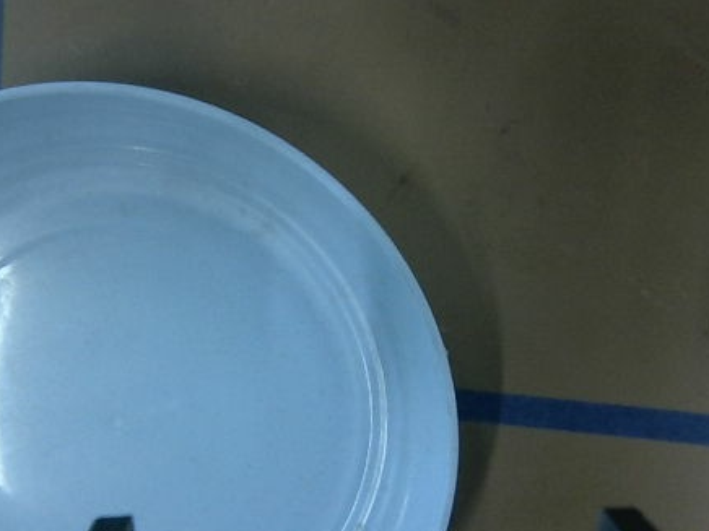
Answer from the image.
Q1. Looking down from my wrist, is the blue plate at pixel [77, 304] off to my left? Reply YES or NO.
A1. YES

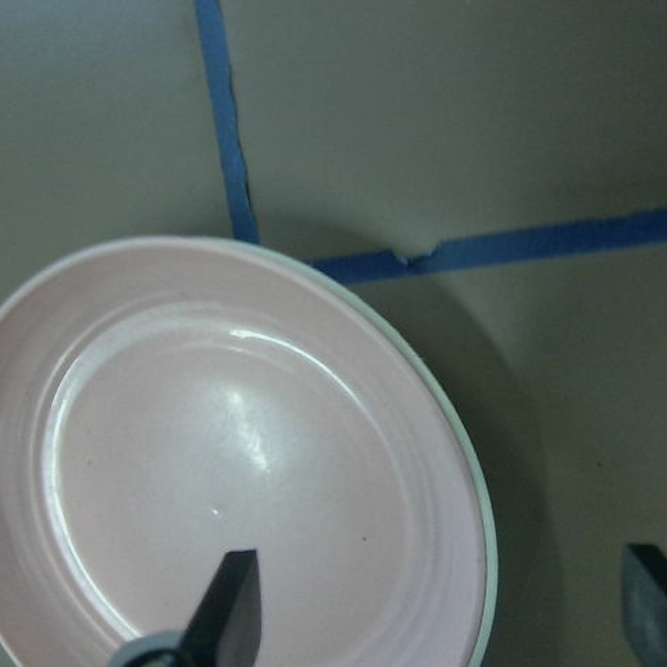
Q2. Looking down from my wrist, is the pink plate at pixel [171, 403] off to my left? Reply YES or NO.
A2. YES

